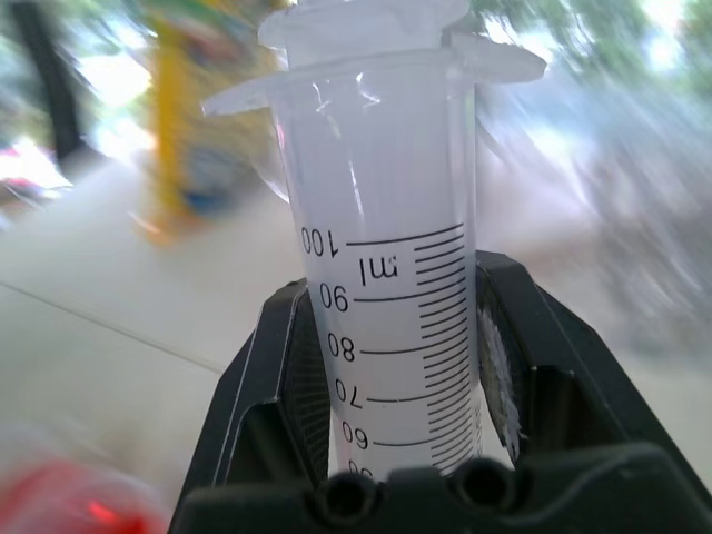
Question: Is the gap between the camera and point (467, 114) smaller than 12 centimeters?
A) No
B) Yes
Answer: B)

Question: Point (554, 322) — depth?
A) 15.0 centimeters
B) 6.5 centimeters
C) 22.8 centimeters
D) 9.8 centimeters
Answer: B)

Question: How far is point (318, 408) from where the picture was taken?
A) 5.0 centimeters
B) 7.6 centimeters
Answer: B)

Question: For this image, determine the depth of point (414, 313).
A) 7.7 centimeters
B) 4.5 centimeters
Answer: A)

